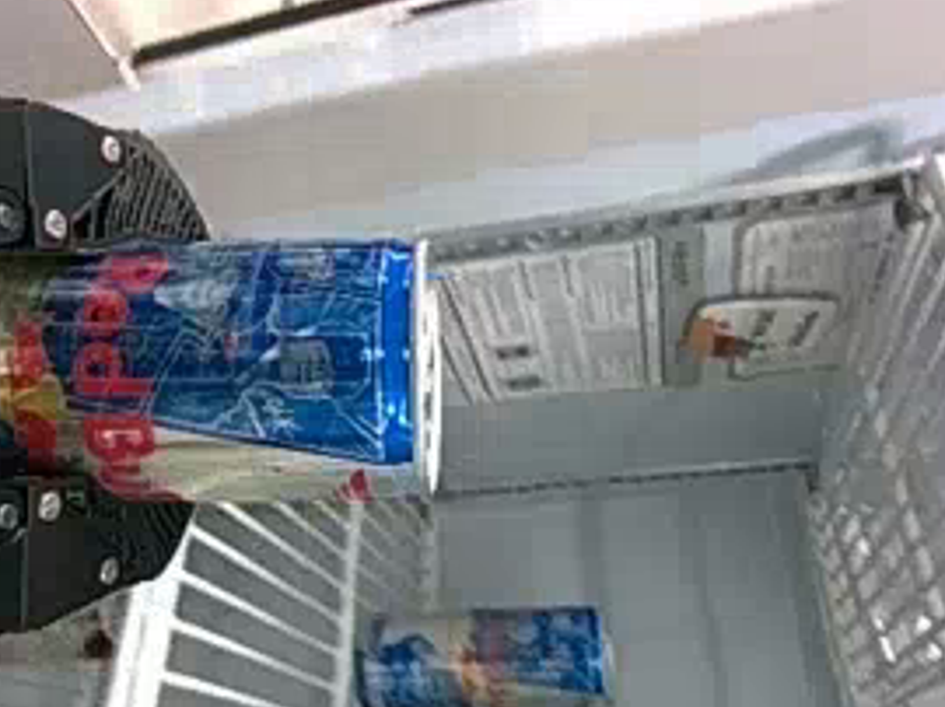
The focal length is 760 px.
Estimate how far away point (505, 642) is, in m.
0.387
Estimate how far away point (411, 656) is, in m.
0.395
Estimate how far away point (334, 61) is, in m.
0.289
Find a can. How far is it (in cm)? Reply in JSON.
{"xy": [481, 663], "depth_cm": 38.5}
